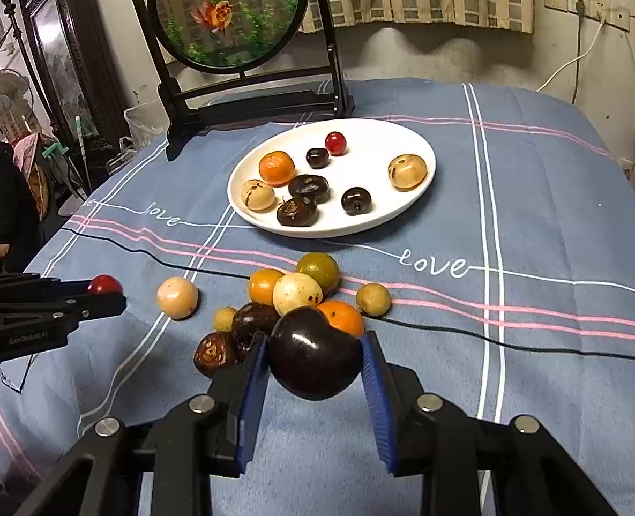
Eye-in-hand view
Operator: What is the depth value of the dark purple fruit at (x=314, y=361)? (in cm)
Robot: 10.6cm
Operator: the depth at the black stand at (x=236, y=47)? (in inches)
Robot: 18.8in
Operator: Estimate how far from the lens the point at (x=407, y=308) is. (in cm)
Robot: 26.5cm
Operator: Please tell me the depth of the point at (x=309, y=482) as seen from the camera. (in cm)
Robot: 18.2cm
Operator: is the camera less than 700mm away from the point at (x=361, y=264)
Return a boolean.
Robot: true
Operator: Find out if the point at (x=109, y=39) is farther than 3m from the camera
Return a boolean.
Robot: false
